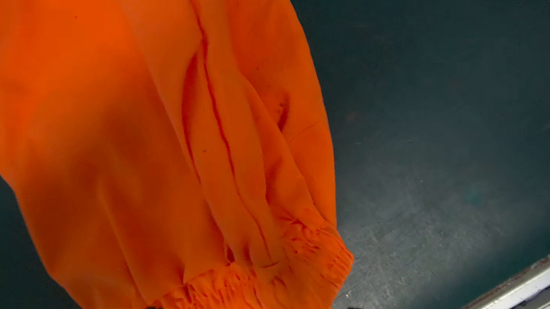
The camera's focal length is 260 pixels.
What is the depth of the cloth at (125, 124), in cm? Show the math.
Physical span ≈ 26.3 cm
Opposite edges: (18, 204), (290, 4)
Span in the image = sqrt((290 - 18)^2 + (204 - 4)^2) = 338 px
Depth = focal length * physical span / span in the image = 260 * 26.3 / 338 = 20.2 cm
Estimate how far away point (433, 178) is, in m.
0.181
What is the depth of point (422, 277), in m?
0.184
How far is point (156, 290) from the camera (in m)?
0.186
